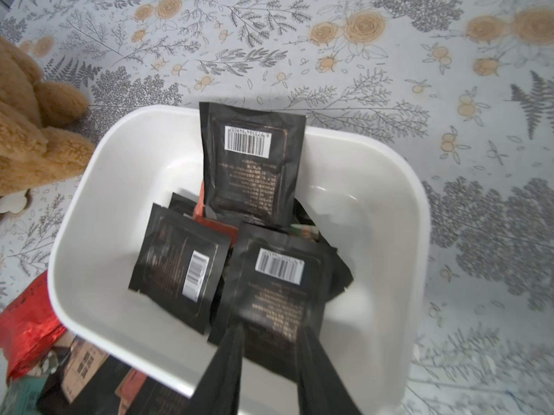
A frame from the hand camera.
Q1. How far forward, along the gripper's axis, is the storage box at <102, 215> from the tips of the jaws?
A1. Around 11.1 centimetres to go.

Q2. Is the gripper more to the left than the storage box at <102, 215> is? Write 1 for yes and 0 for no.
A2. 0

